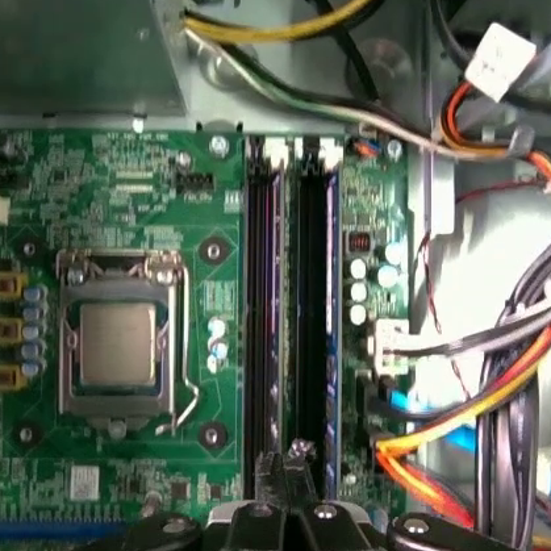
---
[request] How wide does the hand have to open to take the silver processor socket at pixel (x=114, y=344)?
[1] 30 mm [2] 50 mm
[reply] [1]
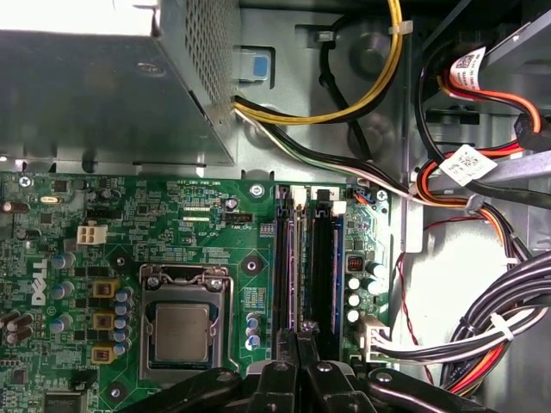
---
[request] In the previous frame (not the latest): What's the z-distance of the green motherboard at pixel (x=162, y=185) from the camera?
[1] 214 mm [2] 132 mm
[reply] [1]
